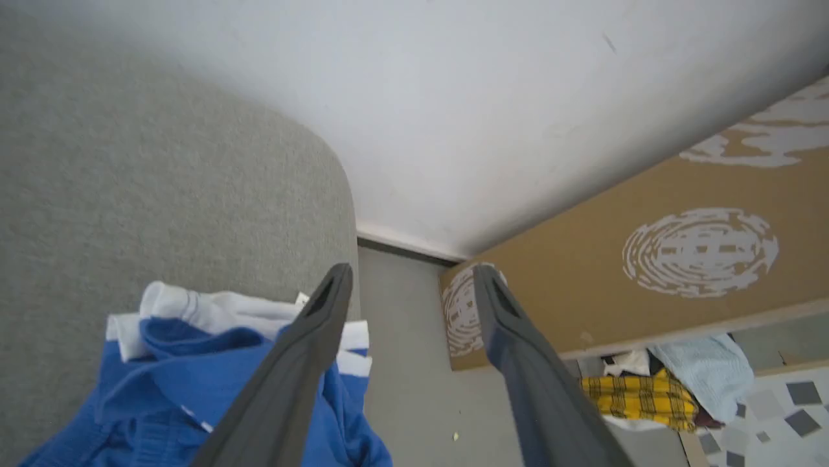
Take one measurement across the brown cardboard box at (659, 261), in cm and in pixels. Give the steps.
Actual size ≈ 23.4 cm
Endpoints: (620, 184), (697, 335)
Apparent size = sqrt((697 - 620)^2 + (335 - 184)^2) = 169 px
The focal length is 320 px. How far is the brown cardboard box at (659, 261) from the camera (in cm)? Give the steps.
Depth = focal length * actual size / apparent size = 320 * 23.4 / 169 = 44.3 cm
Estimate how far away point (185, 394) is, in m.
0.129
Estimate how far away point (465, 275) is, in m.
0.736
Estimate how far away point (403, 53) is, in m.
0.367
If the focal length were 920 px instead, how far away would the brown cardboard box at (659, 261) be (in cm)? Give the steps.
Depth = focal length * actual size / apparent size = 920 * 23.4 / 169 = 127.4 cm
